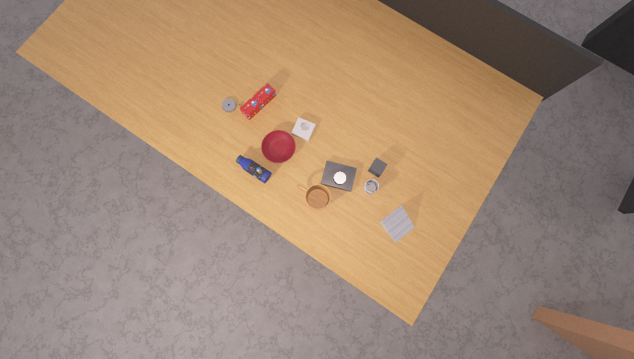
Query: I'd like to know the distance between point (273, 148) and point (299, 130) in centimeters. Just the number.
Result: 11
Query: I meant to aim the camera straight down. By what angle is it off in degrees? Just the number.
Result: 11
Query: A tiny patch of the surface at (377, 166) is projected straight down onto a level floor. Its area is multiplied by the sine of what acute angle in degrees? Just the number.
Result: 89
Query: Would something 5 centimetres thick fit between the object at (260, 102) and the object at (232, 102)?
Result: no
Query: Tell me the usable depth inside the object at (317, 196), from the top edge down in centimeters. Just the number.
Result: 6
